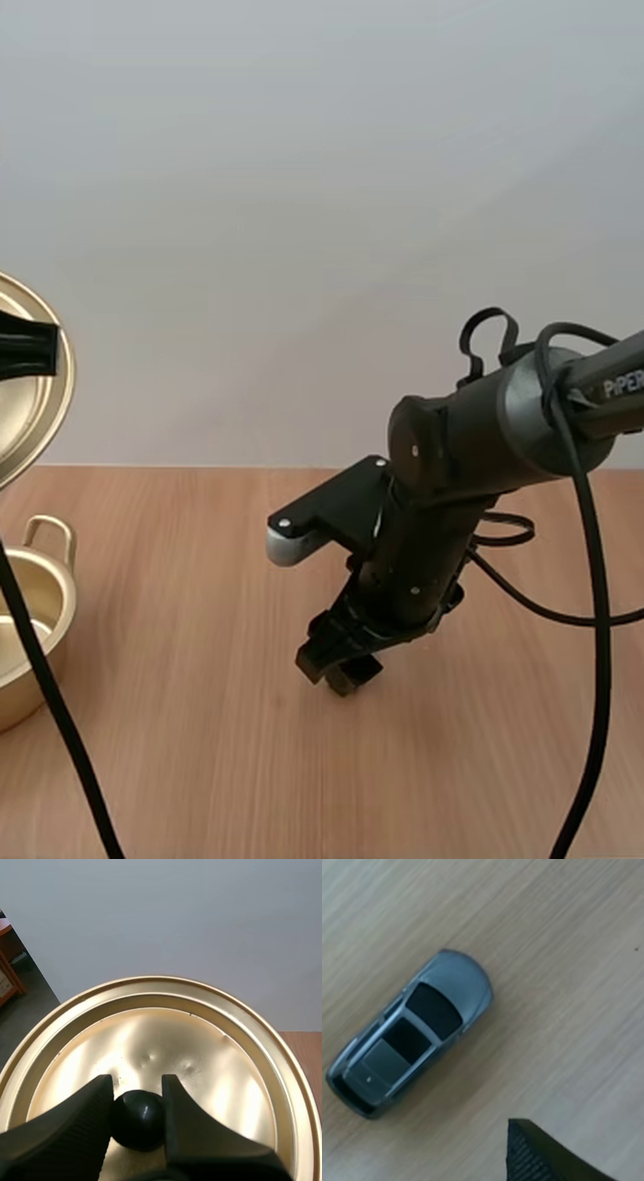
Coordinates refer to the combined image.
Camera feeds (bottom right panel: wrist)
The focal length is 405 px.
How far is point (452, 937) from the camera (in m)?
0.153
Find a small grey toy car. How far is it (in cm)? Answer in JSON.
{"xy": [409, 1032], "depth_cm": 13.1}
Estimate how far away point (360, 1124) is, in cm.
15.2
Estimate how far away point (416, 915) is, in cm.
15.3
